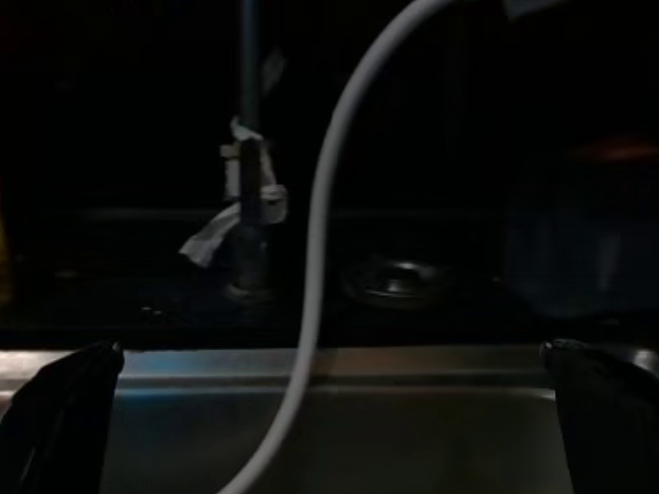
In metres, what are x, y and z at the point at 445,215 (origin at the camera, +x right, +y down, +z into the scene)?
(0.085, -0.024, 0.539)

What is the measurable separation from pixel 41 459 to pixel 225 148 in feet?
1.318

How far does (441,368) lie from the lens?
0.457 m

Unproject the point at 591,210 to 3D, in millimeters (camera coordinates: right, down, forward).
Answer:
(163, -23, 462)

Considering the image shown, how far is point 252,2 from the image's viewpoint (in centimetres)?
43.0

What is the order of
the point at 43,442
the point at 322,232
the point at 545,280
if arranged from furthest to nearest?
the point at 545,280 > the point at 322,232 > the point at 43,442

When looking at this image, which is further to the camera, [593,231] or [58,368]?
[593,231]

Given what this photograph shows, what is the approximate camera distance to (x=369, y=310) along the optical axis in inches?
18.93

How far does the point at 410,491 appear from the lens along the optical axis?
0.462m

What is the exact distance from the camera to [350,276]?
0.504 m

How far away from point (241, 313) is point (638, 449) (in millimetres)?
396

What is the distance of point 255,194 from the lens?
0.421 m

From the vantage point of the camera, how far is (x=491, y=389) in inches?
17.74

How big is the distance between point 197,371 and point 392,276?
0.151m

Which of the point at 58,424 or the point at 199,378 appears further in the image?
the point at 199,378

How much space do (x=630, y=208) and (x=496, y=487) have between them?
19.5 centimetres

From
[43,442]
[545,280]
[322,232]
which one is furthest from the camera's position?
[545,280]

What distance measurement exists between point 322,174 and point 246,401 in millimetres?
147

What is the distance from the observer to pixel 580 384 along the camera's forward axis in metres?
0.101

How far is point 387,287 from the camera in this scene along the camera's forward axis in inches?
19.39

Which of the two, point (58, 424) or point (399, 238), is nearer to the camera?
point (58, 424)

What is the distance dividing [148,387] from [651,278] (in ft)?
1.083

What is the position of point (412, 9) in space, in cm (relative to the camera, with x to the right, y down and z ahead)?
(4.0, -11.5, 35.4)
